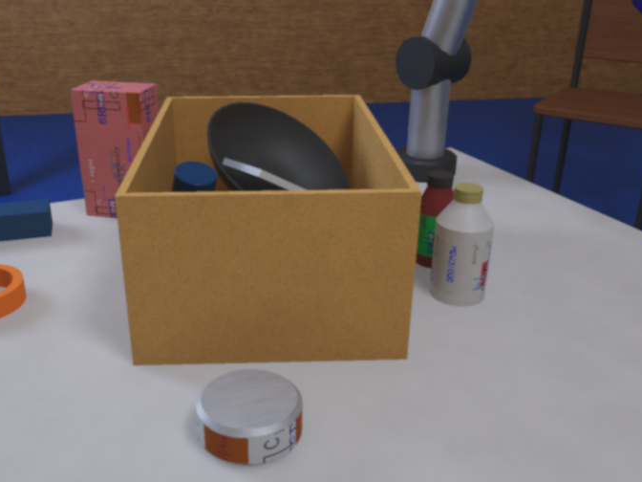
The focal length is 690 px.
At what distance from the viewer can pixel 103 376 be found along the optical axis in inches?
24.43

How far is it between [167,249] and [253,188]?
25.0 cm

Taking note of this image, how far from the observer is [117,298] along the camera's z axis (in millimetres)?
752

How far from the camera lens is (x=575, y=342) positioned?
696 millimetres

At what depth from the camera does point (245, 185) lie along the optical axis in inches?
32.33

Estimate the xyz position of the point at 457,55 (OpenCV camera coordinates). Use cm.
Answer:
(20.9, -28.4, 106.9)

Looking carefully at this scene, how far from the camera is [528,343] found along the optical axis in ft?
2.271

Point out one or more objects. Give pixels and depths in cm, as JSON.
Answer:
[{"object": "bottle", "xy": [461, 249], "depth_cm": 72.9}, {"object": "can", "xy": [249, 417], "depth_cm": 52.1}, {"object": "tile", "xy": [262, 175], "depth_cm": 72.2}]

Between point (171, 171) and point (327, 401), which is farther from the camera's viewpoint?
point (171, 171)

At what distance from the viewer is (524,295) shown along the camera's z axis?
30.81 inches

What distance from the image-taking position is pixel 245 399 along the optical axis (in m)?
0.541

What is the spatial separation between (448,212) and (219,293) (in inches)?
10.57

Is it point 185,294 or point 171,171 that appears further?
point 171,171

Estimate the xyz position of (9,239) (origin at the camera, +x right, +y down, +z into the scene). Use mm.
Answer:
(-413, -2, 886)

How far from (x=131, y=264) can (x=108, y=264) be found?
0.833 feet

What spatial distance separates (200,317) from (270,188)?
26.3 centimetres

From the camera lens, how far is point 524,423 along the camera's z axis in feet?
1.904

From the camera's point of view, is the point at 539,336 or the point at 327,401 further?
the point at 539,336
